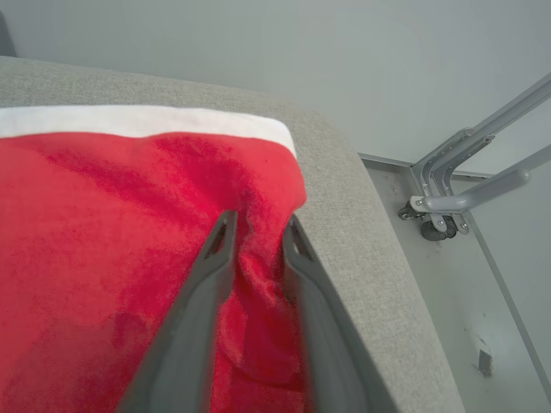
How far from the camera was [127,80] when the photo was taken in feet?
0.682

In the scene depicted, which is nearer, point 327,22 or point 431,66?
point 327,22

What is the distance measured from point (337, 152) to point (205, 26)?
0.331m

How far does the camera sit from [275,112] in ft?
0.849

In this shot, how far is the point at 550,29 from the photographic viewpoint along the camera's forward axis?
510 millimetres

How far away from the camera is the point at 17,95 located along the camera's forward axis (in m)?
0.161

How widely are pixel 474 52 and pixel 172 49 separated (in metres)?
0.588

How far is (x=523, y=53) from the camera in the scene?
1.900 ft

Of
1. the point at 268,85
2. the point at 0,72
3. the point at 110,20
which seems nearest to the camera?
the point at 0,72

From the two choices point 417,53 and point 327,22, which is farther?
point 417,53

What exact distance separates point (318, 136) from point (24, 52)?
0.483 metres

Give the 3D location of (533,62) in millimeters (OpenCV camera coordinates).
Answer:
(547, -305, 588)

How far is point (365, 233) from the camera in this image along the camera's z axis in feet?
0.727

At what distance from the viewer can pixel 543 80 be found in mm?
608

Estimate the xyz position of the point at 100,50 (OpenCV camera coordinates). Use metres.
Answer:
(-0.280, -0.251, 0.421)

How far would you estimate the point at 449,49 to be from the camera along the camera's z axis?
1.811 feet

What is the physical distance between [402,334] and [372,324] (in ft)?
0.085

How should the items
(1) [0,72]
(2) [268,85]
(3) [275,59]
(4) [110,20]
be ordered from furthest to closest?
(2) [268,85]
(3) [275,59]
(4) [110,20]
(1) [0,72]

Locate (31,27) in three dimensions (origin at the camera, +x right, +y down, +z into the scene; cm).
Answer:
(-35.6, -26.2, 36.8)

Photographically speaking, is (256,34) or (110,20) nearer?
(110,20)

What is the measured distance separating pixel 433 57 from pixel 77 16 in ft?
2.066

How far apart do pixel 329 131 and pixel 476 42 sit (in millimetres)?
498

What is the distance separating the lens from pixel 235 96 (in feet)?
0.816
